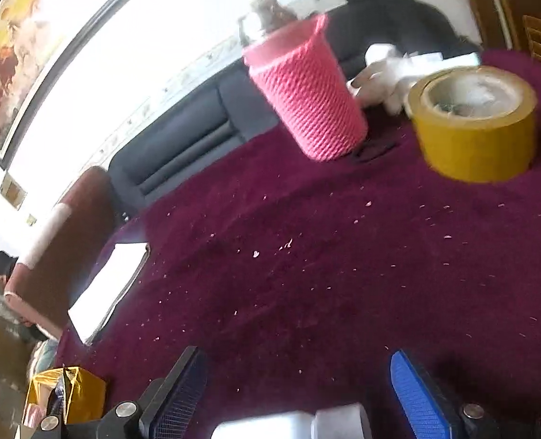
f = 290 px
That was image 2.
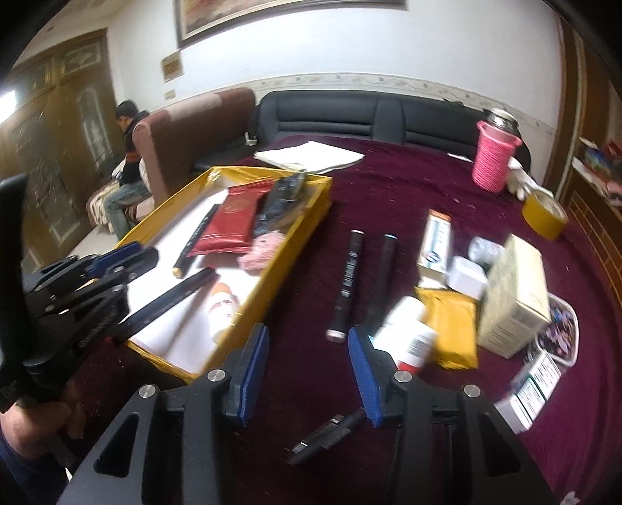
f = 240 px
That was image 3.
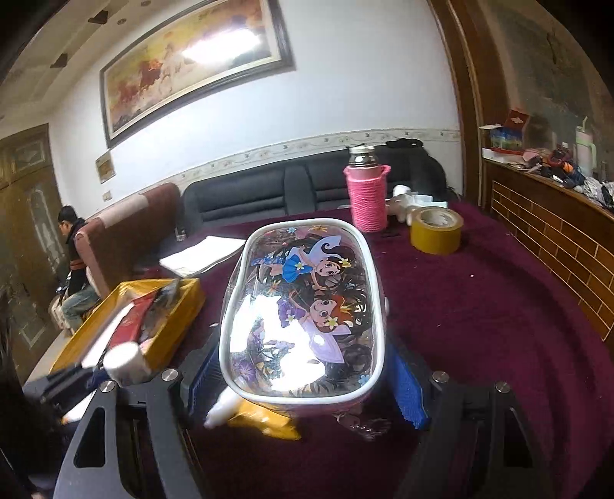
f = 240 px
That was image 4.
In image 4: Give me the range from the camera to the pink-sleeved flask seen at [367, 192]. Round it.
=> 0.45 meters
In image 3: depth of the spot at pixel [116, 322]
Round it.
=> 0.10 meters
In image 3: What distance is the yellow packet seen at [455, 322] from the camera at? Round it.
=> 0.17 meters
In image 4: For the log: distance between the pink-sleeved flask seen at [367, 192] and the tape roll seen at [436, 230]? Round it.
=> 0.16 meters
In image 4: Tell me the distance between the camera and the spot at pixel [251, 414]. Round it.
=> 0.17 meters
